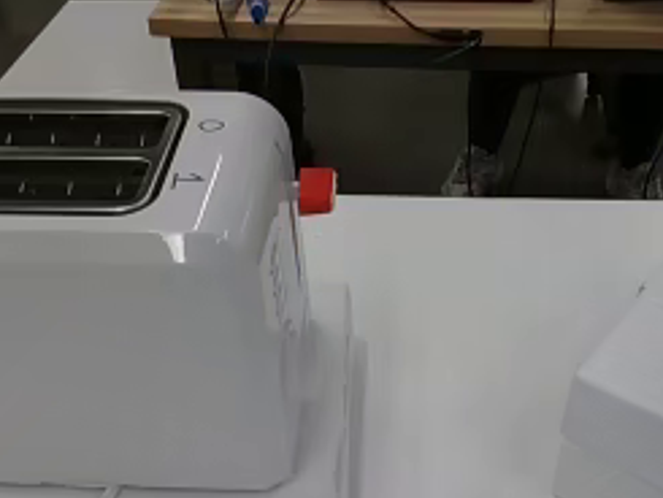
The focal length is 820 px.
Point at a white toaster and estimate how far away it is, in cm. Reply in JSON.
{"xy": [98, 280], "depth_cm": 38.1}
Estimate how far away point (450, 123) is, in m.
2.410
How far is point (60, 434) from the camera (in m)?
0.449
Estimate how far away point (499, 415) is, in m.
0.580
